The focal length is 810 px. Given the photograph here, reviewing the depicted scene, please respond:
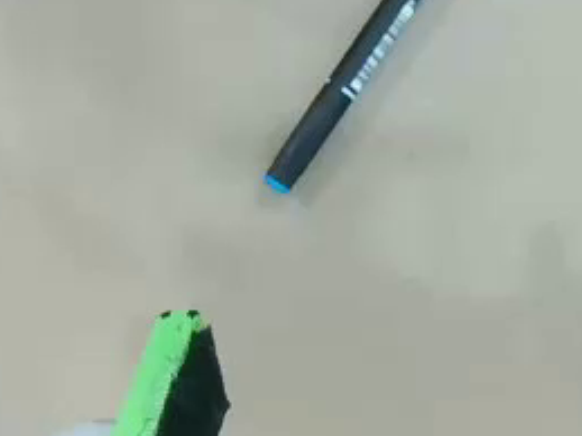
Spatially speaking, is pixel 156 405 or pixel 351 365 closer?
pixel 156 405

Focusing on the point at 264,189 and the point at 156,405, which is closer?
the point at 156,405

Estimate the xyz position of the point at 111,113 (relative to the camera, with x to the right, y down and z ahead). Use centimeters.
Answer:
(-5.6, -3.1, 24.7)

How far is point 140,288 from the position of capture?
24.8 centimetres

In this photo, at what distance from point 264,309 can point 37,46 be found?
0.108 meters

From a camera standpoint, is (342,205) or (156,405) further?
(342,205)

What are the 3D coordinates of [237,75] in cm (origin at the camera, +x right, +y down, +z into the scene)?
(-1.7, -4.3, 24.6)

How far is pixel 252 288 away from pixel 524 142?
95 millimetres

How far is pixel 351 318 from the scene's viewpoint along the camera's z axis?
9.69 inches

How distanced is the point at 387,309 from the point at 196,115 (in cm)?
8.2

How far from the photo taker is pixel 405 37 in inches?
9.61

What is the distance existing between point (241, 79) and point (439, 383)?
0.111m

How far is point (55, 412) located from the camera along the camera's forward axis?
0.819 ft

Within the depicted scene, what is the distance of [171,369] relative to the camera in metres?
0.122

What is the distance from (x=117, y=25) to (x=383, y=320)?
122 mm

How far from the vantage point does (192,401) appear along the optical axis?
12.5 centimetres

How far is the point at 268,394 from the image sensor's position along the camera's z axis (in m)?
0.247

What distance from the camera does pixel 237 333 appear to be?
0.247 metres

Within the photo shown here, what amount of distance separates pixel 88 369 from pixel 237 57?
107mm

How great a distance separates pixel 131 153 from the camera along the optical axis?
0.810ft

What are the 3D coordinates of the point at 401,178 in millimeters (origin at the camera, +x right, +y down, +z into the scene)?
(33, -12, 245)
